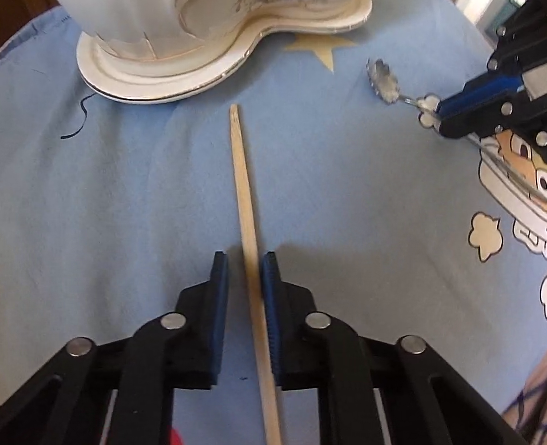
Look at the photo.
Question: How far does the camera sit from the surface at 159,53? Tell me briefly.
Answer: Somewhere near 108 millimetres.

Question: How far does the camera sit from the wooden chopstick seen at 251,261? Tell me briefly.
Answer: Somewhere near 128 millimetres.

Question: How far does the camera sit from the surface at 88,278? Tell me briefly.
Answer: Somewhere near 113 millimetres.

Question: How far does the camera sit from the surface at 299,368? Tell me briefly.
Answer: Somewhere near 72 millimetres.

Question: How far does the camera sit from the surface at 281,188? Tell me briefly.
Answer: Somewhere near 139 millimetres.

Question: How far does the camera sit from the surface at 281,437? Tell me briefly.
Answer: Somewhere near 113 millimetres.

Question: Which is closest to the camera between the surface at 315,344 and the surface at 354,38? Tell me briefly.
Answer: The surface at 315,344.

